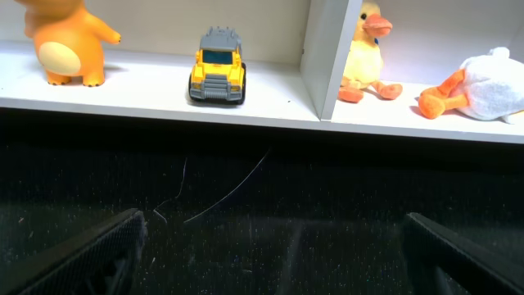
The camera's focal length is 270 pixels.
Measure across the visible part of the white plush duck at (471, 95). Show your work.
True size ≈ 7.7 cm
Edge pixels: (471, 57), (471, 117)
Size in pixels = 117 - 57 = 60 px
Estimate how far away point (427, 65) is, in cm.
41.0
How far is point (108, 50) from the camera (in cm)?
43.4
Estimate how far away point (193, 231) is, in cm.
27.6
